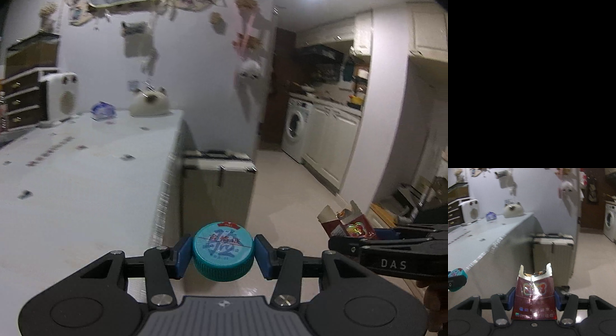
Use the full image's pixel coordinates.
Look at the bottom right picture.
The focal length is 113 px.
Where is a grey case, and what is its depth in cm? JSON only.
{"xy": [553, 247], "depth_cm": 88.5}
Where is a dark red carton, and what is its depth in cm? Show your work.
Position in the image: (534, 296)
Endpoints: (515, 291), (554, 291)
Size in the image = 554 − 515 = 39 px
Real size ≈ 4.4 cm
Depth = focal length × real size / size in the image = 113 × 4.4 / 39 = 12.7 cm
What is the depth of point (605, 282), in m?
1.14
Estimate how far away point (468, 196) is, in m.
0.96
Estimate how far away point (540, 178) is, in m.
0.79
